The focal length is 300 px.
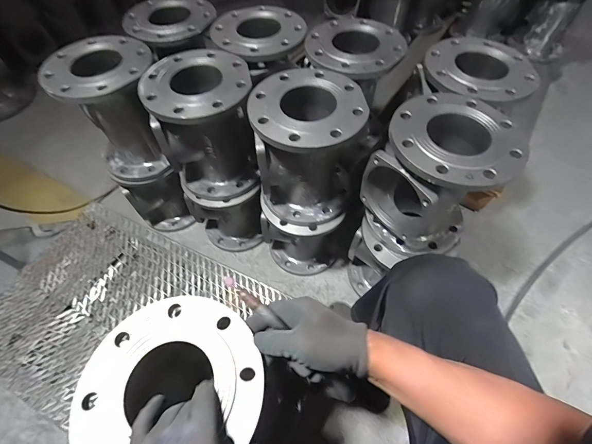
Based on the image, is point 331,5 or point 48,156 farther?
point 331,5

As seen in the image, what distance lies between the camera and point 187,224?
99.0 centimetres

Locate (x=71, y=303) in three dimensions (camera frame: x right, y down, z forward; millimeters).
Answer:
(-488, 176, 661)

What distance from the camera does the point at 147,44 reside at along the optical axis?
0.668 m

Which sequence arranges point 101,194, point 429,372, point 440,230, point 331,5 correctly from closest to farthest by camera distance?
1. point 429,372
2. point 440,230
3. point 101,194
4. point 331,5

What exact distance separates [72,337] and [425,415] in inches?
26.32

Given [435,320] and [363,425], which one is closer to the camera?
[435,320]

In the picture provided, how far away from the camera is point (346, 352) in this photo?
33.5 centimetres

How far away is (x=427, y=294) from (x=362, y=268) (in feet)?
1.655

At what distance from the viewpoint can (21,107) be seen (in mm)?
1386

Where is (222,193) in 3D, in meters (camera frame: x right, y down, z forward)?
(-0.178, -0.068, 0.735)

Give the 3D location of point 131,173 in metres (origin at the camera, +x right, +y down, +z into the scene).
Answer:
(-0.416, -0.123, 0.770)

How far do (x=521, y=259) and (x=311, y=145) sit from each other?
83.3 cm

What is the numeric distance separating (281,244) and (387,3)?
1.061 m

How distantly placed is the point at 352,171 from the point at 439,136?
9.02 inches

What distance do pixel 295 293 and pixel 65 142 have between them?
3.475 feet

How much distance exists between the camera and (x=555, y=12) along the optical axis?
3.822 feet

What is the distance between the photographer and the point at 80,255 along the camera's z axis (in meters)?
0.724

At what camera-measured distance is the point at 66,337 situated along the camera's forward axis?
0.623m

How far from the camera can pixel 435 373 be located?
0.317 meters

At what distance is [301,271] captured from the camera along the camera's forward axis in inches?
35.50

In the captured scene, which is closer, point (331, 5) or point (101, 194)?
point (101, 194)

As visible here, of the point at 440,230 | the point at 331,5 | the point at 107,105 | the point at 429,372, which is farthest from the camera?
the point at 331,5
